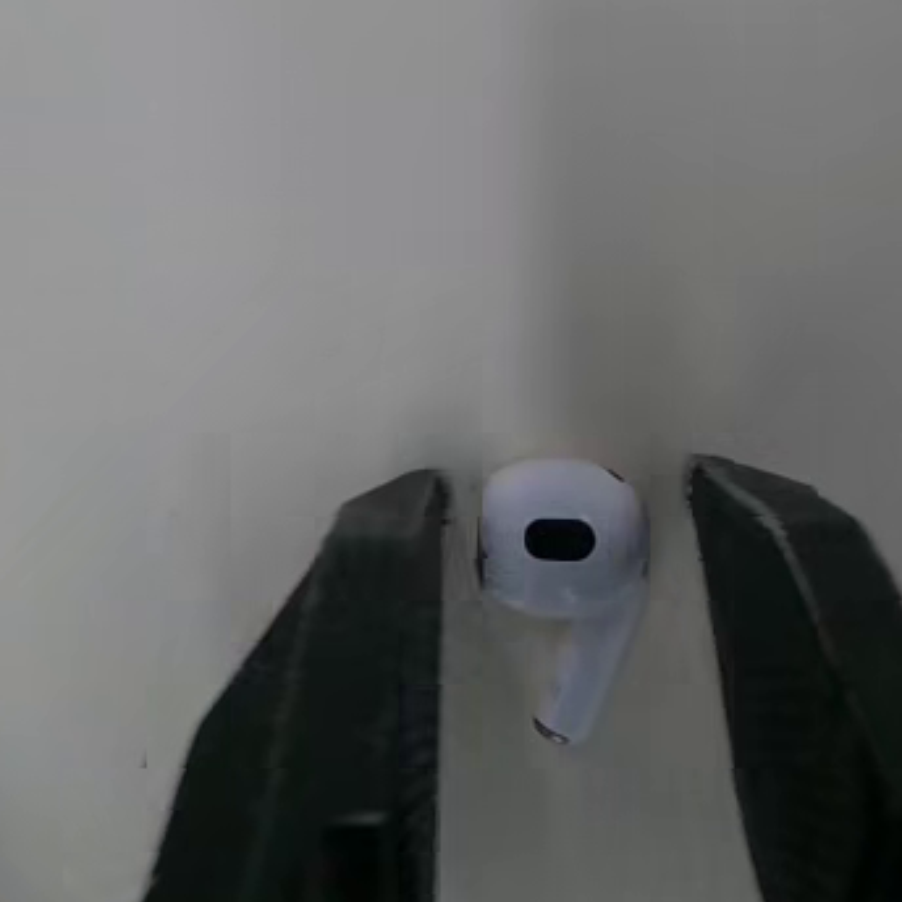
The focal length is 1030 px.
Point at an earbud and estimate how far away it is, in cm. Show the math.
Position in the image: (562, 533)
Endpoints: (502, 601), (643, 601)
Size in pixels = 643 − 502 = 141 px
True size ≈ 1.4 cm
Depth = focal length × true size ÷ size in pixels = 1030 × 1.4 ÷ 141 = 10.2 cm
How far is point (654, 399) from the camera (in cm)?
10.1
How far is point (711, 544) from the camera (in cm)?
8.7
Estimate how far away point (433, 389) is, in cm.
10.1
